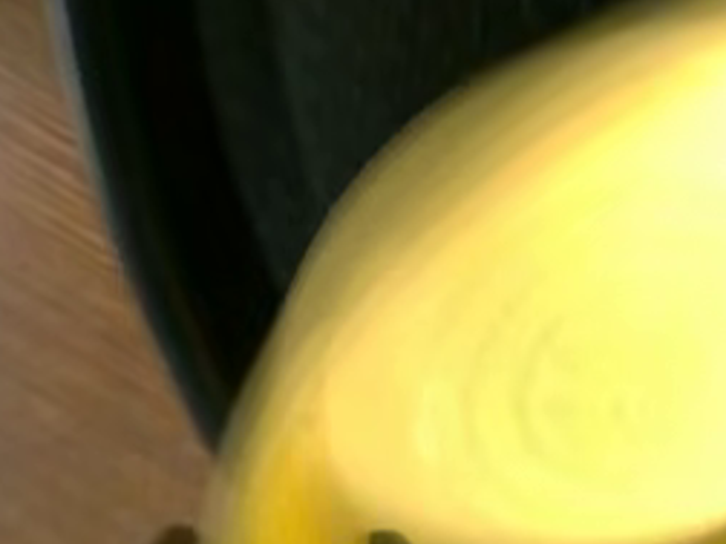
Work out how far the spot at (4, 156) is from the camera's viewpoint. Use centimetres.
16.8 centimetres
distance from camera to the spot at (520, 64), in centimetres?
14.6 centimetres
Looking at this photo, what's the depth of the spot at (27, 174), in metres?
0.168 metres
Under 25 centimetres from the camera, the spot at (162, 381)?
yes
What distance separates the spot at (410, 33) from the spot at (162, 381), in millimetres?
79 millimetres
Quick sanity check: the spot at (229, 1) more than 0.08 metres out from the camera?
yes
